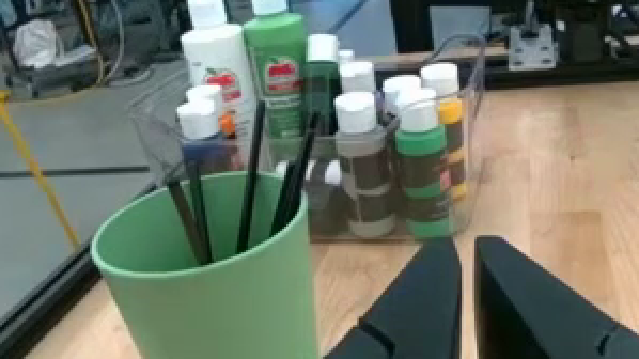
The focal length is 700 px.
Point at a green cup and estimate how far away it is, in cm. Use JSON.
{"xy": [221, 315], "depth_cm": 24.9}
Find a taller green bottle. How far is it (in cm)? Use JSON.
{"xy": [276, 35], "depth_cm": 53.6}
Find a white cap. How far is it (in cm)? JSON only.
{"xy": [357, 120], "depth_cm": 45.5}
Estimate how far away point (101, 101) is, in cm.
392.1
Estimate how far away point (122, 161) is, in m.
2.998
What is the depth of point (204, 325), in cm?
24.9
